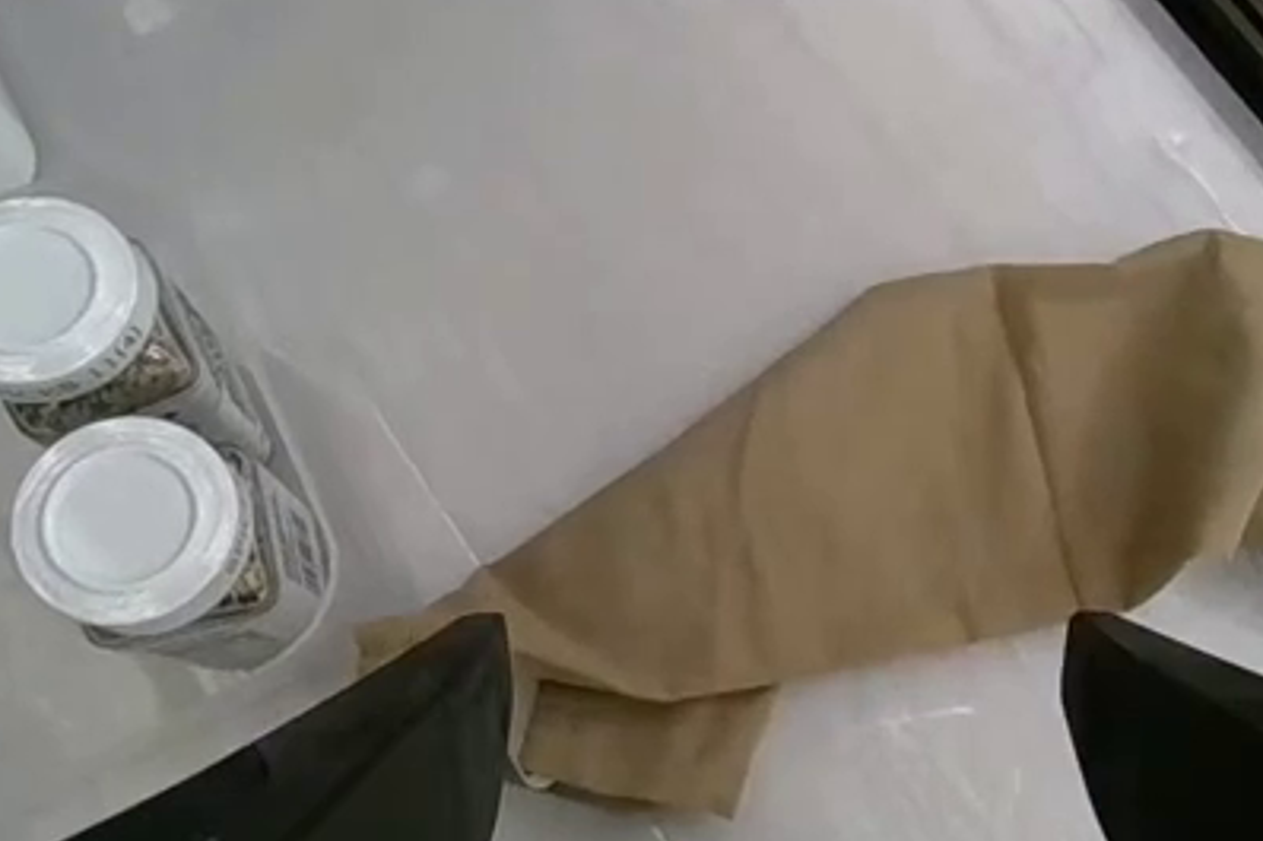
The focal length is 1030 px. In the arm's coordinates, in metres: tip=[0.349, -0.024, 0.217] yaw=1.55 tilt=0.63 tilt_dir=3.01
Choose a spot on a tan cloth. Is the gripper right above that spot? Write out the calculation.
Tan cloth: pixel (1032, 509)
Spot straight below the gripper: (674, 722)
Gap right in the image ≈ 0.120 m
Gap up in the image ≈ 0.070 m
Image right, in the arm's axes = (cos(yaw), sin(yaw)) = (cos(1.55), sin(1.55)) = (0.021, 1.000)
Image up, in the arm's axes = (-sin(yaw), cos(yaw)) = (-1.000, 0.021)
Move = gap right × image right + gap up × image up = 0.120 × (0.021, 1.000) + 0.070 × (-1.000, 0.021) = (-0.067, 0.121) m
Target = tip + move = (0.349, -0.024) + (-0.067, 0.121) = (0.282, 0.097) m
Distance to move = √((-0.067)² + 0.121²) = 0.138 m
Lined up (within 0.02 m)? 0.138 ≥ 0.02, so no
